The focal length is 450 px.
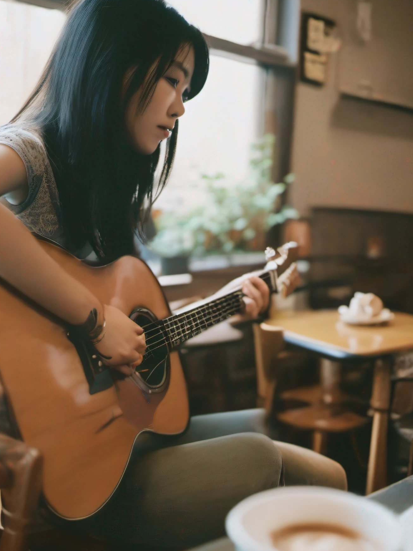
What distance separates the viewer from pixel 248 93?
1.54 meters

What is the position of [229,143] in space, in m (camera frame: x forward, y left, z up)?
(1.58, -0.08, 0.46)

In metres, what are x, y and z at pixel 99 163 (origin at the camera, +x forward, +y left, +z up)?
(0.78, 0.18, 0.19)

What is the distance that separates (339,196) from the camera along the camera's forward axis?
5.58 feet

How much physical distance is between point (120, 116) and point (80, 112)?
0.22 ft

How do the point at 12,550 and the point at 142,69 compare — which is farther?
the point at 142,69

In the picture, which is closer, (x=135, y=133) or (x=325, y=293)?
(x=135, y=133)

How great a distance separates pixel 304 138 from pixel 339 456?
43.2 inches

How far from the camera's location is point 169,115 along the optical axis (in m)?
0.82

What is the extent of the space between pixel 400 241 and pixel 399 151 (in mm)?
311

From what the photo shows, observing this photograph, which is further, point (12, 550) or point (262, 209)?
point (262, 209)

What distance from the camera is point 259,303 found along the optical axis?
1027 mm

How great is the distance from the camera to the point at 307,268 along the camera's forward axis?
5.75 ft

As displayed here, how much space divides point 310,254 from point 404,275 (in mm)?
344

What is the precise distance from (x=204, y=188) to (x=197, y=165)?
8cm

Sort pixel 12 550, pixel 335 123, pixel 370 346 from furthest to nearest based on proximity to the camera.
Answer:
pixel 335 123
pixel 370 346
pixel 12 550

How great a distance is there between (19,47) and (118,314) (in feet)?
2.06

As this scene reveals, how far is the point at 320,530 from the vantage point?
30 cm

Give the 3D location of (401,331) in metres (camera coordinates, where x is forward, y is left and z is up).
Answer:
(1.44, -0.62, -0.18)

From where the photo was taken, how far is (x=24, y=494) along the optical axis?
580 mm

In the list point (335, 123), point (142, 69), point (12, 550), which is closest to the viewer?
point (12, 550)

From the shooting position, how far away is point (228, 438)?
74 cm

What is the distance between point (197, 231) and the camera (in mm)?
1513
